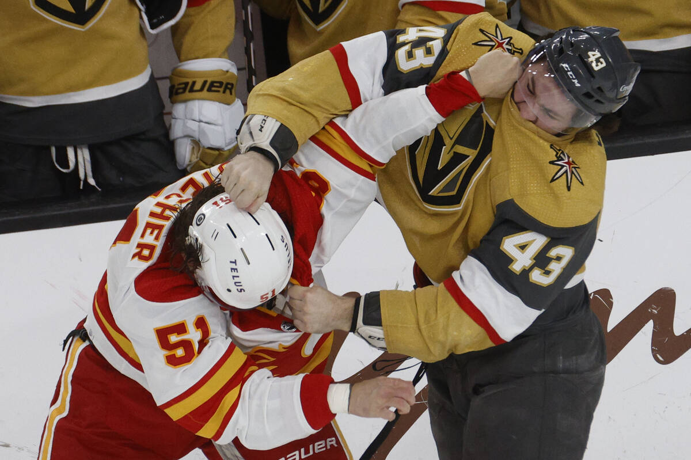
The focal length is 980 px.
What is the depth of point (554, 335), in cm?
234.6
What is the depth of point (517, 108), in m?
2.169
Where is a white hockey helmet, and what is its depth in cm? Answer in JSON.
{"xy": [240, 253], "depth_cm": 207.0}
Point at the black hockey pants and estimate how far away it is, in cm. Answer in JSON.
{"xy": [521, 395], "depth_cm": 230.5}
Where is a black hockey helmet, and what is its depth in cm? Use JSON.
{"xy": [590, 66], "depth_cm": 202.5}
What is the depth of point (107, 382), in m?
2.365
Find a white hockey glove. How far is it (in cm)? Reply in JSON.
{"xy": [204, 111], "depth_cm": 294.4}
